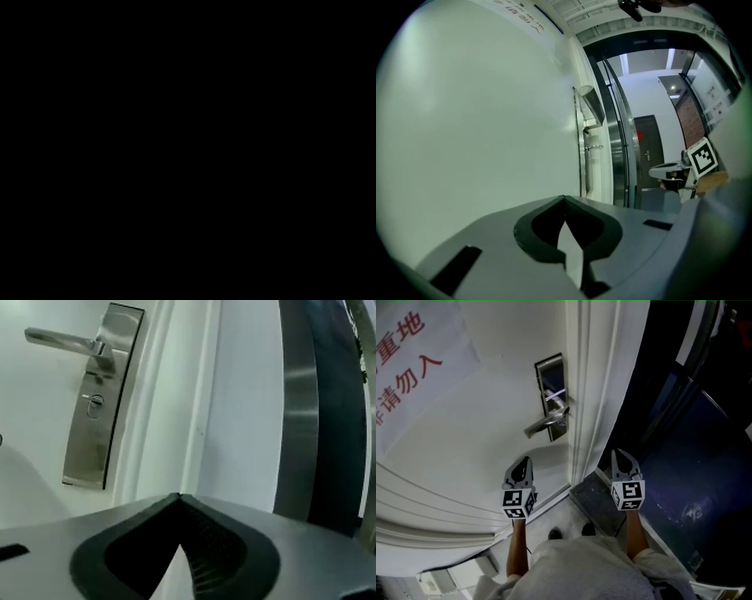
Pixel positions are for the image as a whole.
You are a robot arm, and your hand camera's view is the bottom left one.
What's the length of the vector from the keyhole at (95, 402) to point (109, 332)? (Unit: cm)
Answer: That's roughly 13.1 centimeters.
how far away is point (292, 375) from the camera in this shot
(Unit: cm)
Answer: It's roughly 30.8 centimeters from the lens.
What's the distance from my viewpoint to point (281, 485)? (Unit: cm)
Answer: Looks like 32.7 centimeters.
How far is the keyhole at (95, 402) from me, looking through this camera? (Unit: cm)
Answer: The depth is 24.2 centimeters.
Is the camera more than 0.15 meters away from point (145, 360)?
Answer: yep
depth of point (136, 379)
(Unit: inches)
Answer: It's roughly 9.9 inches from the lens.
